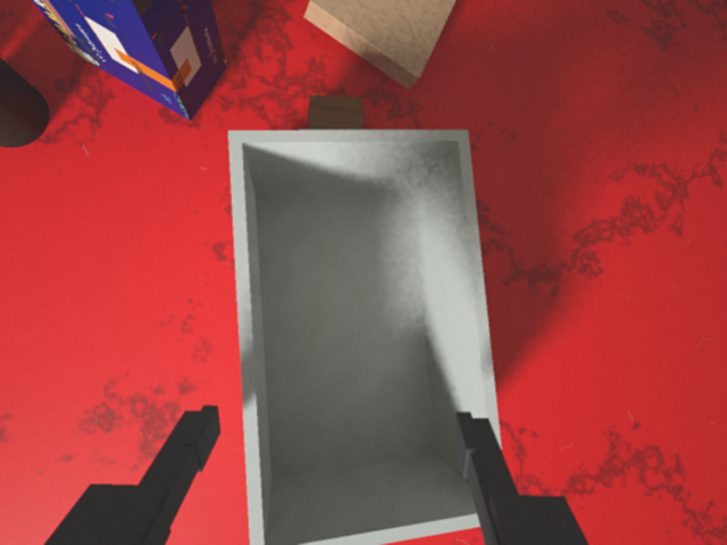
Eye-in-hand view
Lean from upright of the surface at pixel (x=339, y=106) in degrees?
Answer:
90 degrees
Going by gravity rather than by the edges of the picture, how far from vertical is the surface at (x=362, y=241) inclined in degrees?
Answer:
90 degrees
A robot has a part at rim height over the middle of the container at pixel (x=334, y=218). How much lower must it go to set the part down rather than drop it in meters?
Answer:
0.076 meters
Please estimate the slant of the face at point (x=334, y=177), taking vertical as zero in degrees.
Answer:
0 degrees
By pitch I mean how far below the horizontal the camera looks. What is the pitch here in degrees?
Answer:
78 degrees
